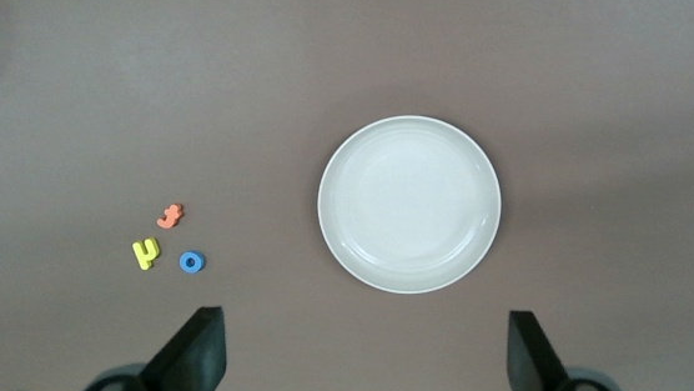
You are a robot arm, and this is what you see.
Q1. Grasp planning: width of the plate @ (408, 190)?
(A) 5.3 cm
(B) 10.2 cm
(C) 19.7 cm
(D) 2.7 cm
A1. (C) 19.7 cm

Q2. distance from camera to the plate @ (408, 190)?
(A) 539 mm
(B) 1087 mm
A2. (A) 539 mm

